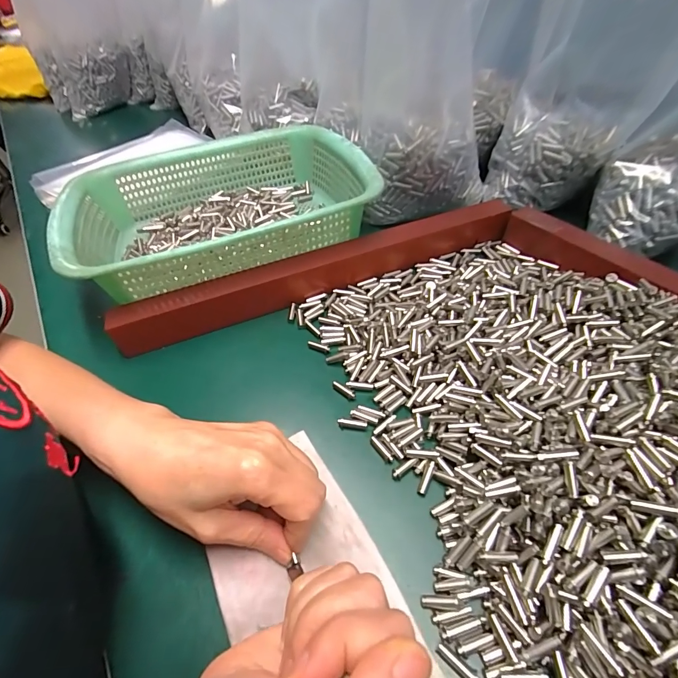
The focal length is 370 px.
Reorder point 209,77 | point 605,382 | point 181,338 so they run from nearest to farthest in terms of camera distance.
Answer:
point 605,382 → point 181,338 → point 209,77

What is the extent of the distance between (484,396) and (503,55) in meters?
0.429

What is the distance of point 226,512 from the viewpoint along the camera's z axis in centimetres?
19.7

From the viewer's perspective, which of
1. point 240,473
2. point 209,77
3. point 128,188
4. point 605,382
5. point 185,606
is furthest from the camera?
point 209,77

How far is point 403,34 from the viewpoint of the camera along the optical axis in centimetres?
41.0

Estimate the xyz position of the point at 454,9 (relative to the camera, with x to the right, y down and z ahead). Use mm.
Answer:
(118, -336, 373)

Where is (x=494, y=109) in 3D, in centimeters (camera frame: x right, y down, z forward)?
(18.3, -27.0, 43.1)

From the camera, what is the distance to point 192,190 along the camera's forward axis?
1.481ft

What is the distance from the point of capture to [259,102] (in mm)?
502

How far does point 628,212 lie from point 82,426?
1.503 ft

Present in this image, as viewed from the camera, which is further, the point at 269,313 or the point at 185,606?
the point at 269,313

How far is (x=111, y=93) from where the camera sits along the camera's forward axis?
72.3 cm

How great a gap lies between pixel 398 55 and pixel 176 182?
0.309m

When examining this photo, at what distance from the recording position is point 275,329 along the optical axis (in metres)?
0.340

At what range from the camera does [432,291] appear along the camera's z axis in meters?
0.318

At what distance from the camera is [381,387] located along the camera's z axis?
0.285m

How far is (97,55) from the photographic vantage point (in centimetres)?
67.8

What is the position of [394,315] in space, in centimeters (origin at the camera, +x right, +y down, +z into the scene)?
(4.7, -2.0, 31.4)

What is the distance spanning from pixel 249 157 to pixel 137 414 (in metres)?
0.358

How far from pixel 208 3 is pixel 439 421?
0.656m

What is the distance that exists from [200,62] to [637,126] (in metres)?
0.606

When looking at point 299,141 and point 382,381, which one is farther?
point 299,141

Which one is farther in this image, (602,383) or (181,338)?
(181,338)
